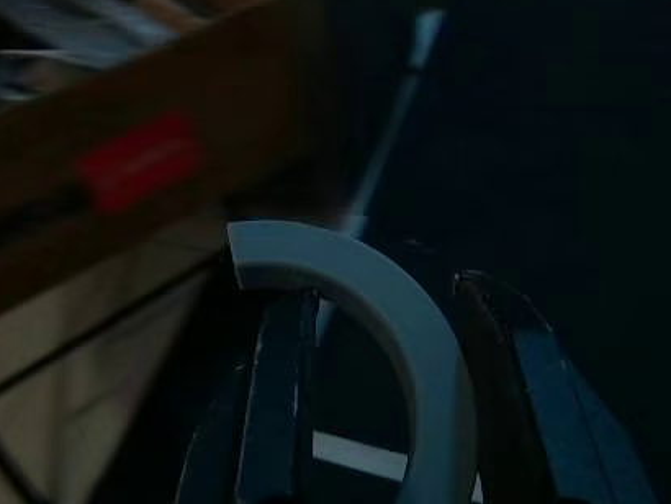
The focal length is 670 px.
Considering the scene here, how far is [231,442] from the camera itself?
0.242 feet

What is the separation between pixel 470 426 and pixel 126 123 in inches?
18.07

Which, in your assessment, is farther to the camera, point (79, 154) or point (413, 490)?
point (79, 154)

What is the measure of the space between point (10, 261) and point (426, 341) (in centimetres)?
49.0

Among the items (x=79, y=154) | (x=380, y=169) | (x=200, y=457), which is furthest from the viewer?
(x=380, y=169)

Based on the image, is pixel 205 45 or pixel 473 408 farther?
pixel 205 45

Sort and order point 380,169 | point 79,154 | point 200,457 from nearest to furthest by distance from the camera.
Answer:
1. point 200,457
2. point 79,154
3. point 380,169

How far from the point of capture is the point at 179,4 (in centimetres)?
64.1

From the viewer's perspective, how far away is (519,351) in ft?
0.261

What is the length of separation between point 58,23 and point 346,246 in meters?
0.541

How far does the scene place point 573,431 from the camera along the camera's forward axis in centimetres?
7.1

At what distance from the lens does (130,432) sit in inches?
35.24

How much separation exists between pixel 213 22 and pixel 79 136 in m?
0.130

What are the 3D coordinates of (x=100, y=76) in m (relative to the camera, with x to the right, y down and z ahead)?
(-0.165, -0.124, 0.463)

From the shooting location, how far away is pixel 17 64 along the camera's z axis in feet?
1.905

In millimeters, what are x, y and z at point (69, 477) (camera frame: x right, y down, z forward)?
(-339, 286, 874)

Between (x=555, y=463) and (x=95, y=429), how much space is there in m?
0.933

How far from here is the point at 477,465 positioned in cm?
9.3

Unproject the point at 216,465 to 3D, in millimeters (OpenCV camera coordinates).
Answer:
(-12, 22, 72)

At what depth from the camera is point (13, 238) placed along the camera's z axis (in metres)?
0.503

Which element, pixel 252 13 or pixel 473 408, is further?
pixel 252 13

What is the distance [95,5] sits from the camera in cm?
56.5
